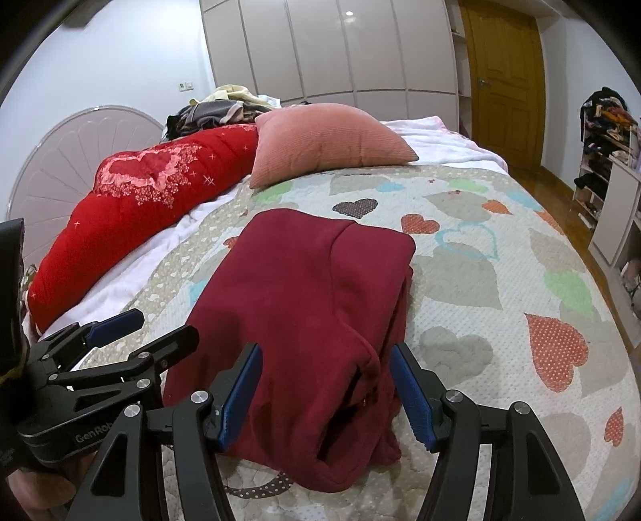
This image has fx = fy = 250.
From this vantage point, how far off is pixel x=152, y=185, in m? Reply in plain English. Pixel x=152, y=185 sits 0.457 m from the camera.
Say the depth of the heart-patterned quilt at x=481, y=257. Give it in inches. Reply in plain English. The depth of the heart-patterned quilt at x=481, y=257 is 10.8 in.
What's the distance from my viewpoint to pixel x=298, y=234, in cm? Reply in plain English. From the lens, pixel x=298, y=234 is about 24.2 cm away.
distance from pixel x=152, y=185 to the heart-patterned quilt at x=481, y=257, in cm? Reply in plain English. The segment joining pixel x=152, y=185 and the heart-patterned quilt at x=481, y=257 has a length of 67.5 cm.
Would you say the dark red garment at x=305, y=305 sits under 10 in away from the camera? yep
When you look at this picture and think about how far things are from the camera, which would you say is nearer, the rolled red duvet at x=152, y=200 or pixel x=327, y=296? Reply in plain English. Between pixel x=327, y=296 and the rolled red duvet at x=152, y=200, the nearer to the camera turns out to be pixel x=327, y=296.
